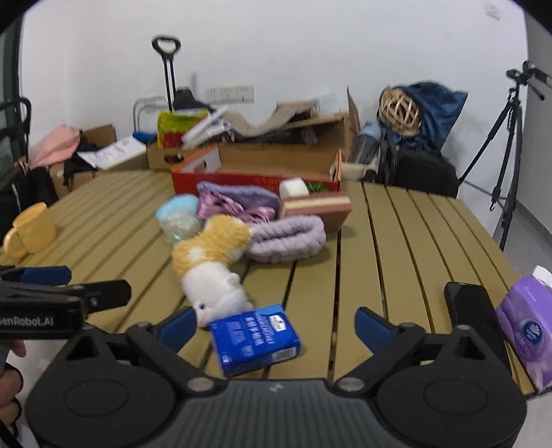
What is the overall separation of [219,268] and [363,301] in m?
0.166

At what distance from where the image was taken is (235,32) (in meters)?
0.850

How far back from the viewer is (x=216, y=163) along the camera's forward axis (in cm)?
62.7

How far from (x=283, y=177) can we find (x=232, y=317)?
0.853ft

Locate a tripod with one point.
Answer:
(512,138)

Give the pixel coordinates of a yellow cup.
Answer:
[30,235]

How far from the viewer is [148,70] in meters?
1.014

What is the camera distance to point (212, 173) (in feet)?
1.432

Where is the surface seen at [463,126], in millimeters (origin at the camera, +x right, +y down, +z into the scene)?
(847, -562, 840)

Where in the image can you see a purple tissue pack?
(528,327)

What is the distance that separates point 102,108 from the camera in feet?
3.857

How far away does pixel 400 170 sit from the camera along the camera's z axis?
2.340 feet

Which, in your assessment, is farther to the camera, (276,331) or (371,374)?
(276,331)

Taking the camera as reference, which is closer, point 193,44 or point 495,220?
point 193,44

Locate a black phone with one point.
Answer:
[474,309]

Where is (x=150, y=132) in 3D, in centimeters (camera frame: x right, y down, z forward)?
(-71.4, -66.4, 121.6)

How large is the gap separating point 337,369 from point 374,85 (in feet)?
3.618

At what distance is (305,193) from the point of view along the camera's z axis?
1.212 feet

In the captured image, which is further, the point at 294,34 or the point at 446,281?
the point at 294,34

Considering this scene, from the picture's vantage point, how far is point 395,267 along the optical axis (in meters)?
0.331

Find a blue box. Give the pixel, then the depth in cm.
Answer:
(256, 339), 21.2 cm

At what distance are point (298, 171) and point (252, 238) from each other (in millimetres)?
375
